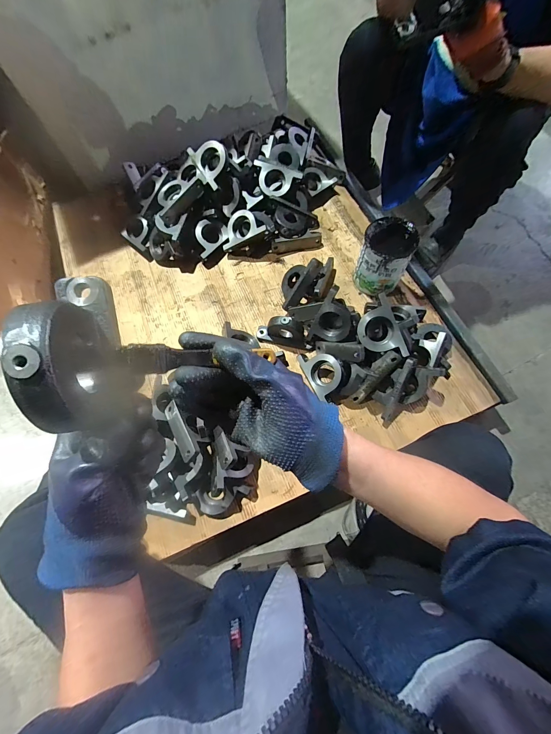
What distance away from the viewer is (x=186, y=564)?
0.743 m

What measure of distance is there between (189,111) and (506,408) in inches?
55.00

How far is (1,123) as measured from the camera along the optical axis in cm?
92.6

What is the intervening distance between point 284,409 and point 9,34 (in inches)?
45.90

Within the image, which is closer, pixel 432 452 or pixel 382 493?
pixel 382 493

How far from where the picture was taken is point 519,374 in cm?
90.6

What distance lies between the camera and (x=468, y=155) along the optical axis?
0.787 metres

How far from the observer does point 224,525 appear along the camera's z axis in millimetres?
649

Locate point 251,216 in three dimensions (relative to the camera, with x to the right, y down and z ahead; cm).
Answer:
(-6.8, -42.2, 82.8)

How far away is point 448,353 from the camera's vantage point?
2.548 ft

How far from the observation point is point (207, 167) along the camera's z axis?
32.85 inches

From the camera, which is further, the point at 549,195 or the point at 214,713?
the point at 549,195

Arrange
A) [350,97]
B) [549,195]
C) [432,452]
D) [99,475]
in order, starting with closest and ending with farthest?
1. [99,475]
2. [432,452]
3. [350,97]
4. [549,195]

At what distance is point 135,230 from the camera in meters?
0.923

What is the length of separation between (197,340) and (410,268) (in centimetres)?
82.5

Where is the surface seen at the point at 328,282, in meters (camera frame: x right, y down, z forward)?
(0.151, -0.242, 0.849)

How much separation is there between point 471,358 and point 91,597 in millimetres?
897

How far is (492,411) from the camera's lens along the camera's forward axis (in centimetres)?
84.3

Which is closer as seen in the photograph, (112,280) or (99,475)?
(99,475)

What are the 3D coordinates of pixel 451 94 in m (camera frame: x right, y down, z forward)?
(0.413, -0.643, 0.696)

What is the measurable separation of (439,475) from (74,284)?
0.376 m

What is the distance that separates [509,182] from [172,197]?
0.852 metres

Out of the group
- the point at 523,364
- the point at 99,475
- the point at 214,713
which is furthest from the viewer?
the point at 523,364
